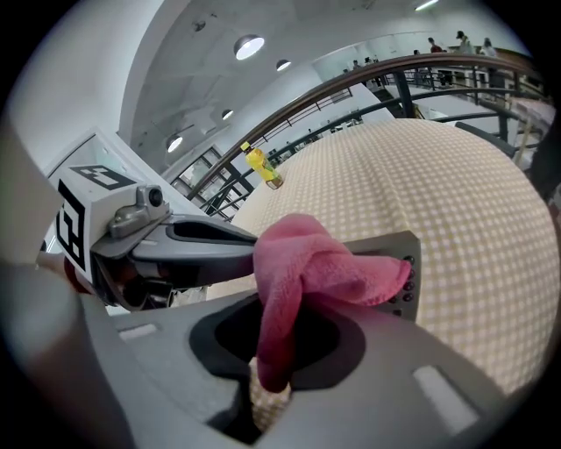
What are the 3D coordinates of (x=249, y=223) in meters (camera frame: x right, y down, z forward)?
(-0.127, 0.001, 0.527)

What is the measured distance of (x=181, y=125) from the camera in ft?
10.736

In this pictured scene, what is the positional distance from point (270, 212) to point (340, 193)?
250mm

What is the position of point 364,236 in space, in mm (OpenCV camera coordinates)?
(151, 25, 215)

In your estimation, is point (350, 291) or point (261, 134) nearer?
point (350, 291)

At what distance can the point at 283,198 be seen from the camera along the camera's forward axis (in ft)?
1.537

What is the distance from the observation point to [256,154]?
447 millimetres

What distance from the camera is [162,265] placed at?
0.256ft

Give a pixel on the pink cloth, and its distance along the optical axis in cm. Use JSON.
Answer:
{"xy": [320, 262], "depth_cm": 8.1}

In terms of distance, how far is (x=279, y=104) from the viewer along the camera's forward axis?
5.152 m

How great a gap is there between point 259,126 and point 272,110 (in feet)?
22.378

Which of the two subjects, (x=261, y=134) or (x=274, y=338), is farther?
(x=261, y=134)

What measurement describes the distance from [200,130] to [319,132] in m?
5.201

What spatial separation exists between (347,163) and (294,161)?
0.309 metres

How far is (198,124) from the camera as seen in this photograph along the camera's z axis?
364.6 centimetres

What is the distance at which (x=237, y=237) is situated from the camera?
0.131 metres

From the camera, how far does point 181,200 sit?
1.442 meters

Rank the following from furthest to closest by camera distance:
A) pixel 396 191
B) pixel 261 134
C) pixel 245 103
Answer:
1. pixel 245 103
2. pixel 261 134
3. pixel 396 191
